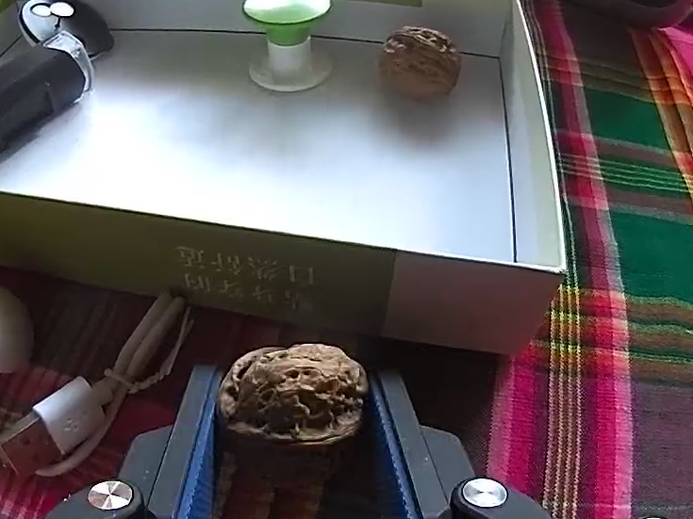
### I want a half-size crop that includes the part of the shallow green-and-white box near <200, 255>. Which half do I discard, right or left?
right

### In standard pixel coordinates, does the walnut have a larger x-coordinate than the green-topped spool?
yes

